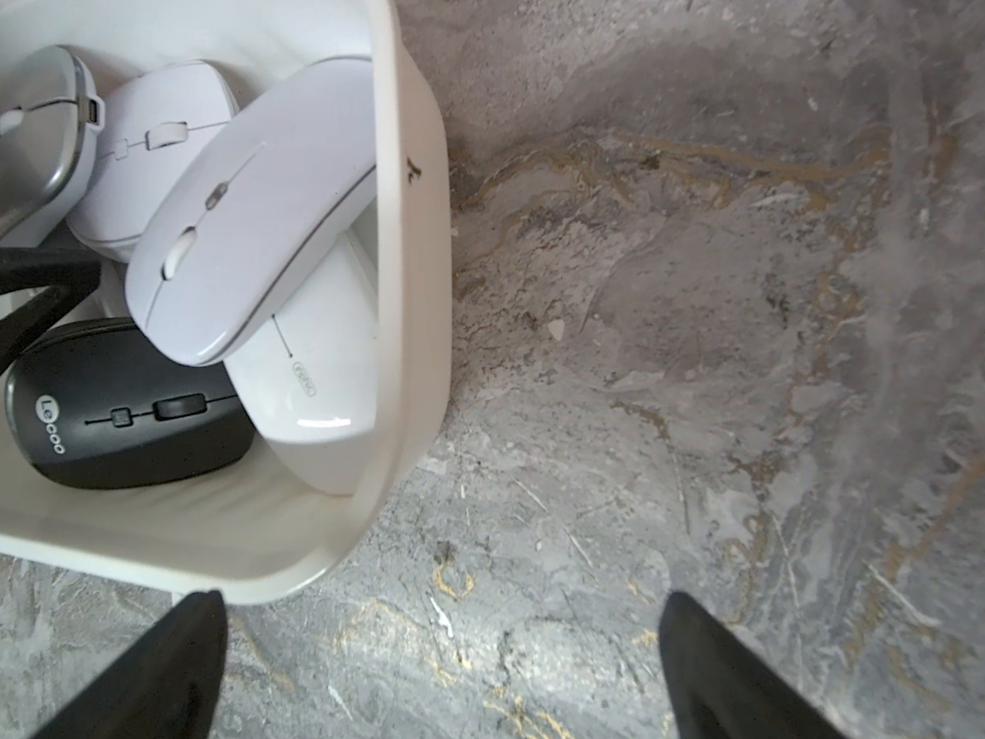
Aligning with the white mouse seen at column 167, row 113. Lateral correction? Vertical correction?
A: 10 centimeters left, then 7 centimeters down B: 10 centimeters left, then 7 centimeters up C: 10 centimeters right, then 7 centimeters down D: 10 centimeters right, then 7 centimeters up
B: 10 centimeters left, then 7 centimeters up
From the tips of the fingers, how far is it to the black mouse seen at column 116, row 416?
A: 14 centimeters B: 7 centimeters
A: 14 centimeters
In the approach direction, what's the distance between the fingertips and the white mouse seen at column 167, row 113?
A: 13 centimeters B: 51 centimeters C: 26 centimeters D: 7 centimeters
A: 13 centimeters
